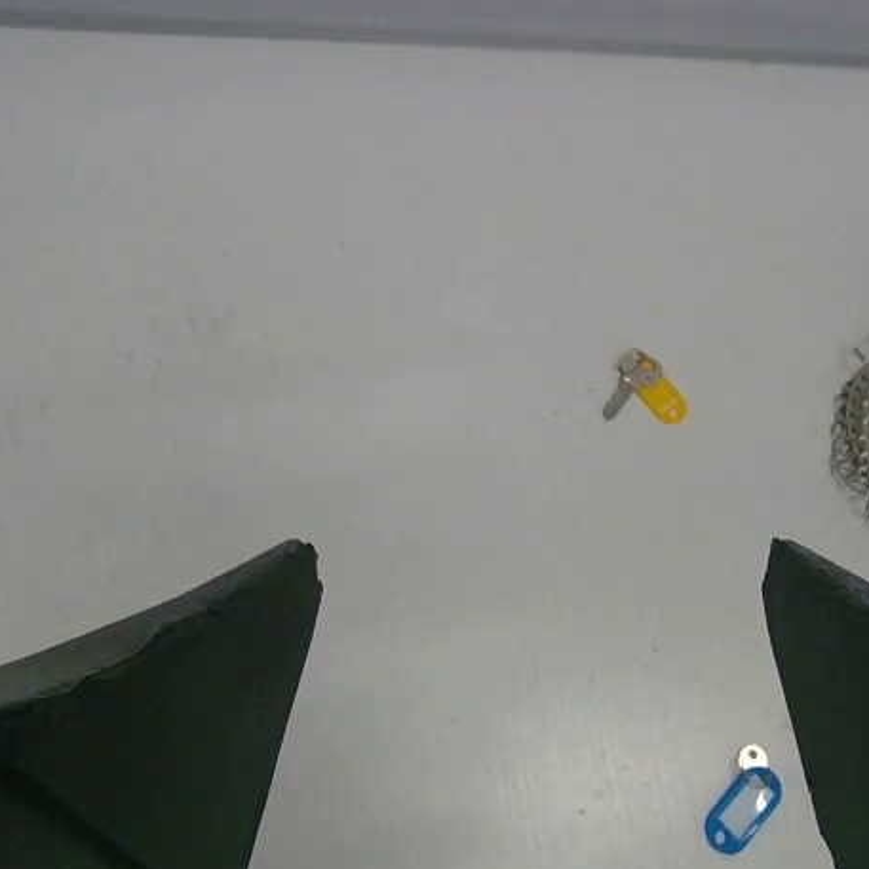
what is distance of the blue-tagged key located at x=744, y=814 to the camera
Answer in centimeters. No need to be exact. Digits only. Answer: 37
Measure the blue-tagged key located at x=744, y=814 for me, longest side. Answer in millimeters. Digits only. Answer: 50
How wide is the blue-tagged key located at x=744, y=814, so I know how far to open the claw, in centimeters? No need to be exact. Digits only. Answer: 3
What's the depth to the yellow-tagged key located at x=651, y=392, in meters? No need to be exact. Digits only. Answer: 0.46
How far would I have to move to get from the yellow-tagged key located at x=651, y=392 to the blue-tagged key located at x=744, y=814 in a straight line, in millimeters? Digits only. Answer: 238
